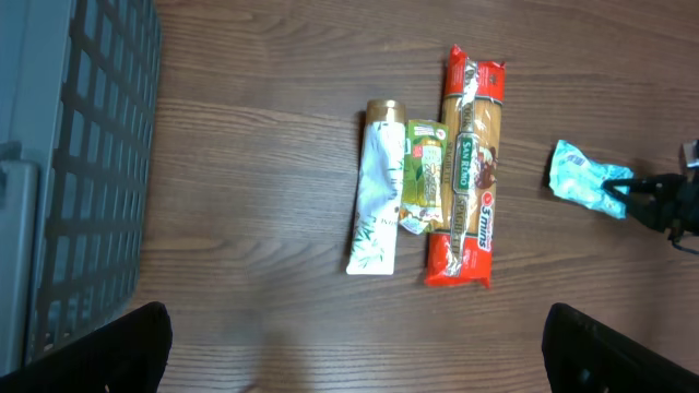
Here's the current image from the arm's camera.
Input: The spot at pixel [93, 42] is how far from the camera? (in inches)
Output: About 8.2 inches.
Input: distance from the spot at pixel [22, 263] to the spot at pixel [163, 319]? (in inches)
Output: About 4.5 inches.
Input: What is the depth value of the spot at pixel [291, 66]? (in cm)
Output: About 45.1 centimetres.
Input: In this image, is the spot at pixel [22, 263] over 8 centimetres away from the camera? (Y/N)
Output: Y.
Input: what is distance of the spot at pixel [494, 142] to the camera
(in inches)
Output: About 18.3 inches.
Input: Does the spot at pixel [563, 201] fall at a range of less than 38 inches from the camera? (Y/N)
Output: Y.
